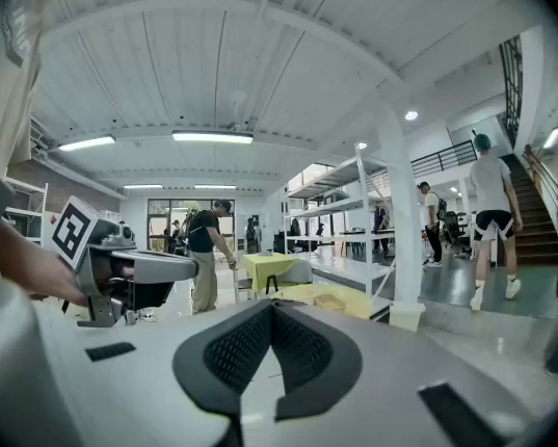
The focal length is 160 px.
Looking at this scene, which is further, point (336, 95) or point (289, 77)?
point (336, 95)

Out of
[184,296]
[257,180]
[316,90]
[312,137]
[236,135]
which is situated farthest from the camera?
[257,180]

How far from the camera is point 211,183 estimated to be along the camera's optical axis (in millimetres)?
4569

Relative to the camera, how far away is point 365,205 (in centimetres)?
144.9

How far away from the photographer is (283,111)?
2.050 m

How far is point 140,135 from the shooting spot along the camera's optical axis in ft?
5.767

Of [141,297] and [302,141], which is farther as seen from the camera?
[302,141]

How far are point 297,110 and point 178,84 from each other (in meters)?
1.675

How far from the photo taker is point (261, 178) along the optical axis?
4607 millimetres

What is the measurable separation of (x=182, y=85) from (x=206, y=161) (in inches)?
89.49

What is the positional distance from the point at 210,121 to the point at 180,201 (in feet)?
11.826

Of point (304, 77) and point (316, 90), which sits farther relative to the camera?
point (316, 90)

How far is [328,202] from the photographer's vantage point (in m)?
2.234

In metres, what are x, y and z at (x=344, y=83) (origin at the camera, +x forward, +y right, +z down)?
(1.498, 0.853, -1.754)

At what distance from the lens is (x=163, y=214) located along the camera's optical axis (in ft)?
14.609

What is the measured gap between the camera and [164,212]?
447.3 centimetres

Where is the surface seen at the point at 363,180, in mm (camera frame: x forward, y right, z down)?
(1453, 852, -429)

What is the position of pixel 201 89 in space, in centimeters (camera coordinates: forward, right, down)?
(144.0, -95.2, -165.8)

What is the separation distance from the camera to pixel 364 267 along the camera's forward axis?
1.918 meters

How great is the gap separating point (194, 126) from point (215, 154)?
3.513 feet

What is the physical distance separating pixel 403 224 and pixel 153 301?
6.568ft

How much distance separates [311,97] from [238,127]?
1.085m

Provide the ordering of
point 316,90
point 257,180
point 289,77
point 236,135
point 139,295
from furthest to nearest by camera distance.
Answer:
point 257,180
point 236,135
point 316,90
point 289,77
point 139,295
